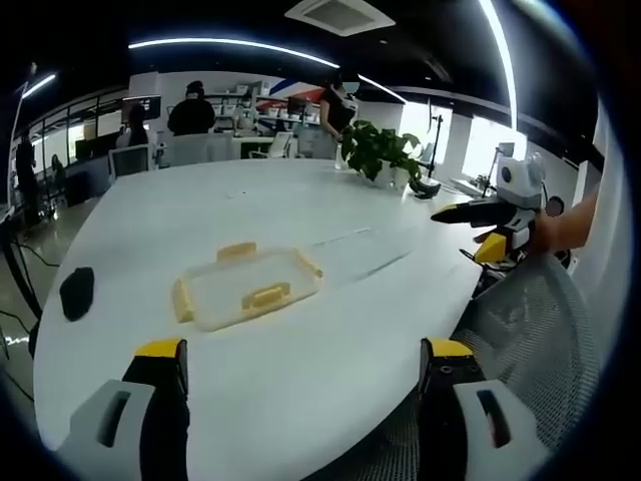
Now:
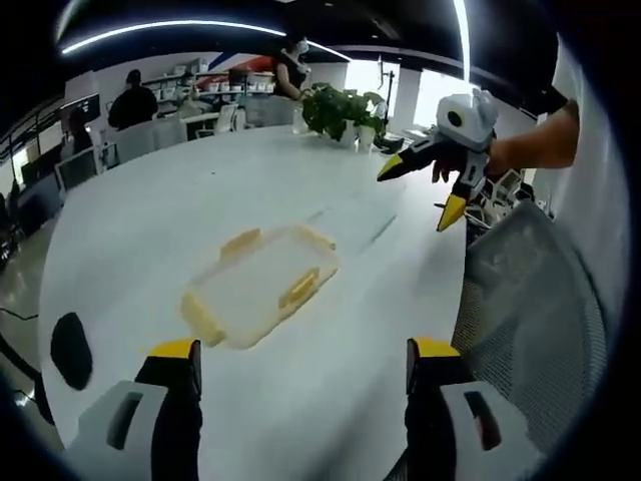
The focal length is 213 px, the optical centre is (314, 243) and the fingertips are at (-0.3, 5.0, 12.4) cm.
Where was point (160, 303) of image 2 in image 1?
[158, 282]
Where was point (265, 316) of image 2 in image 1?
[232, 312]
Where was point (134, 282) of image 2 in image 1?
[146, 262]
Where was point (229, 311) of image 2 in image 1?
[206, 301]
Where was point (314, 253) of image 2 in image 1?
[301, 275]
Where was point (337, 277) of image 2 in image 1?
[310, 298]
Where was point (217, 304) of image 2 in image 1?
[199, 293]
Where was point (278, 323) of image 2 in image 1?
[240, 320]
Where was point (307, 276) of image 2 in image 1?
[274, 287]
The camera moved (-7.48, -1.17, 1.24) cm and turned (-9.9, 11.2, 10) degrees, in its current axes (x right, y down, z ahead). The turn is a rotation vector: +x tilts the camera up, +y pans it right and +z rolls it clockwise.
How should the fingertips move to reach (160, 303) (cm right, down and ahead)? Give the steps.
In image 1: (158, 282)
Lens distortion: too large to triangulate
Estimated depth ~ 18.9 cm
Right of the camera ~ -17.6 cm
Down from the camera ~ 6.8 cm
Offset = (right, down, depth) - fingertips = (-17.6, 6.8, 18.9) - (-0.3, 5.0, 12.4) = (-17.3, 1.8, 6.5) cm
If I closed now, would that point be between the fingertips? no
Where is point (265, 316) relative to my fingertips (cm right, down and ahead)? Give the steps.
In image 1: (232, 312)
Lens distortion: small
With the camera's turn undone = (232, 312) rotated by (9.9, -11.2, -10) degrees = (196, 295)
Disparity in x = 196 - 265 = -69 px
Pixels from centre = 196 - 314 = -118 px
Depth = (focal length * move right - pixels from centre * move ahead) / disparity = (213 * (-7.48) - (-118) * 1.24) / (-69) = (-1593.24 - (-146.32)) / (-69) = -1446.92 / (-69) = 21.0 cm
Right of the camera ~ -5.1 cm
Down from the camera ~ 7.6 cm
Offset = (right, down, depth) - fingertips = (-5.1, 7.6, 21.0) - (-0.3, 5.0, 12.4) = (-4.8, 2.6, 8.6) cm
If I closed now, would that point be between the fingertips? no
